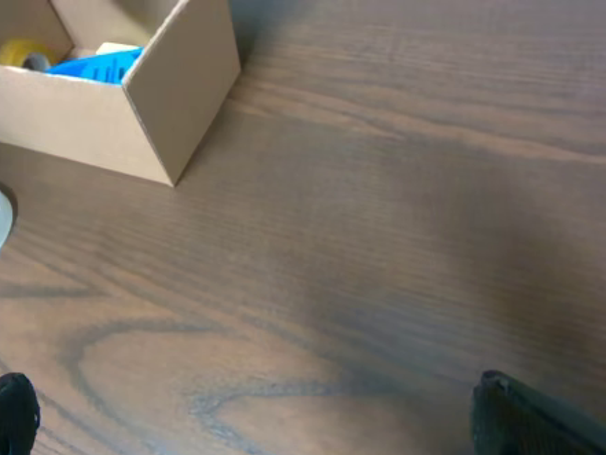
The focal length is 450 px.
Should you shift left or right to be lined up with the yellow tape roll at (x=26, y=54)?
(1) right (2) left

2

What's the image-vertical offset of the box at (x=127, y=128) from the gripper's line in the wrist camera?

up: 0.02 m

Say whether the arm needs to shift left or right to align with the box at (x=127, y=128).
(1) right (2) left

2

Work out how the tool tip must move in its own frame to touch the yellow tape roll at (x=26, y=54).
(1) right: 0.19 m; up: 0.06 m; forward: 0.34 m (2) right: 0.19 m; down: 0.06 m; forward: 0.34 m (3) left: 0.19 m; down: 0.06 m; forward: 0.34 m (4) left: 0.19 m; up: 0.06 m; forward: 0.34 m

4

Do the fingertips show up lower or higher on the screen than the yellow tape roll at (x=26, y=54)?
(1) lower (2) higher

1

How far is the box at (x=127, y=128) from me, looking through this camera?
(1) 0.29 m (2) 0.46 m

1

